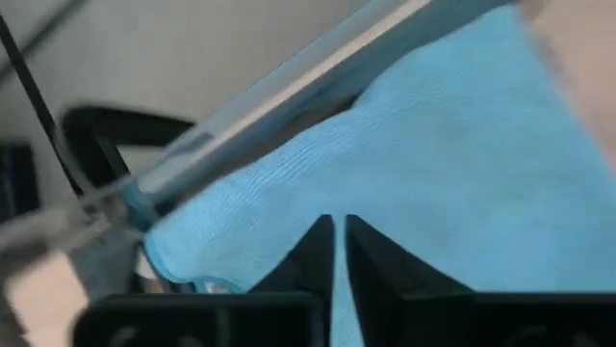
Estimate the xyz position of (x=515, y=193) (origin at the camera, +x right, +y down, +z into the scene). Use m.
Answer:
(0.092, 0.008, 0.138)

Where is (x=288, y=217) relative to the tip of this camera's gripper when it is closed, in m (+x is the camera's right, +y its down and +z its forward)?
(-0.021, 0.001, 0.043)

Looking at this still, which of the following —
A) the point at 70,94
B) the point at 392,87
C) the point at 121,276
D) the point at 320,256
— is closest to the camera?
the point at 320,256

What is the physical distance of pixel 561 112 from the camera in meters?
0.131

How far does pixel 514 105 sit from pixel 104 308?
0.511 ft

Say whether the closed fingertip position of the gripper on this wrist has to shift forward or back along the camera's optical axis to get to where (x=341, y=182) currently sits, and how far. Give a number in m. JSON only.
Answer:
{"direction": "forward", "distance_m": 0.037}

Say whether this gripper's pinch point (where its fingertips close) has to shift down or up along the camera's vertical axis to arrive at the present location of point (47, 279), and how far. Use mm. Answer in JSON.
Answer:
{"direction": "down", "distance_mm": 59}

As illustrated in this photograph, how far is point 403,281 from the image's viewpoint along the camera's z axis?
6.2cm

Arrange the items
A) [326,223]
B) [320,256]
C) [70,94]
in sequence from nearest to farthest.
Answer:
[320,256] → [326,223] → [70,94]

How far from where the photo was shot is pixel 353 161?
0.144 m

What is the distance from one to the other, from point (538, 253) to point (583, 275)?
0.75 inches

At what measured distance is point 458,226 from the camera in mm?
143

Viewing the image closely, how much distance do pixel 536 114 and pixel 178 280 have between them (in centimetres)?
18.5

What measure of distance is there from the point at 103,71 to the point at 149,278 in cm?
120.7

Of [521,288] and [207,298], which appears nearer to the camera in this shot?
[207,298]

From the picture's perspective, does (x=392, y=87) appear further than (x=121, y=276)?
No

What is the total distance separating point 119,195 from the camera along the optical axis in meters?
0.169

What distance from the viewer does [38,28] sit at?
126.2 centimetres

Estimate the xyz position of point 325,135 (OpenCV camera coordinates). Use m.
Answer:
(0.007, -0.018, 0.140)

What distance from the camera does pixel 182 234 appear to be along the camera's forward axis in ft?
0.496

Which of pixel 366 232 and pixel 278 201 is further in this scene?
pixel 278 201

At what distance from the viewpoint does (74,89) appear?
1.228m

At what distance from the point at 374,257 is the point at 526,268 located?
0.358ft

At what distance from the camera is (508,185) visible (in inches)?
5.45

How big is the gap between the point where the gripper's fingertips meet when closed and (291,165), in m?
0.045

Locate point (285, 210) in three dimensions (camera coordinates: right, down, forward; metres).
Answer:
(-0.012, 0.016, 0.151)

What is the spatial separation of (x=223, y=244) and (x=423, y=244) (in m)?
0.096
